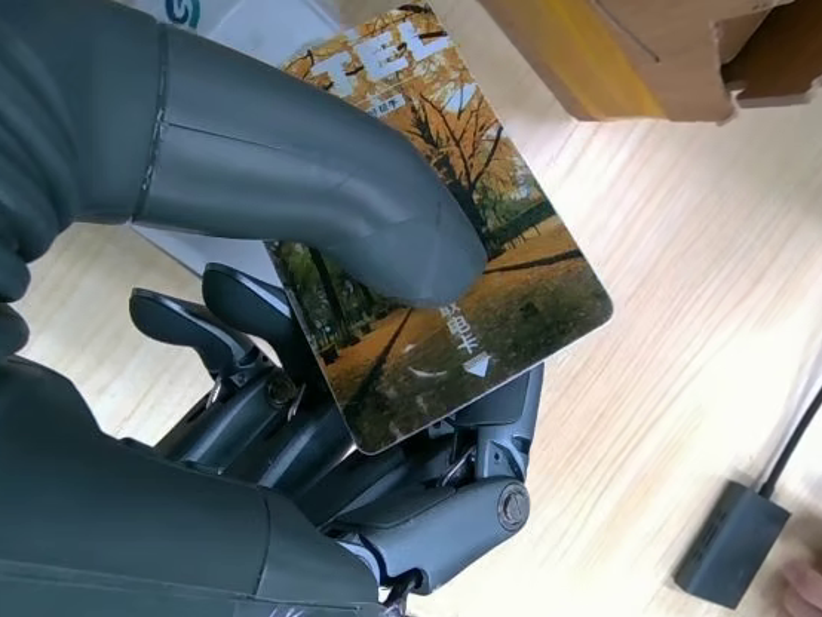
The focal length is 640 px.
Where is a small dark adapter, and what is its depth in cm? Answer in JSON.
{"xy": [721, 562], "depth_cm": 36.8}
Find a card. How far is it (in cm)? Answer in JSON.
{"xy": [411, 362], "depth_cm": 12.7}
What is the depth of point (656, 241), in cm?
30.2
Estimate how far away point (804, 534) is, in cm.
42.2
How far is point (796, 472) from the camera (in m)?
0.399
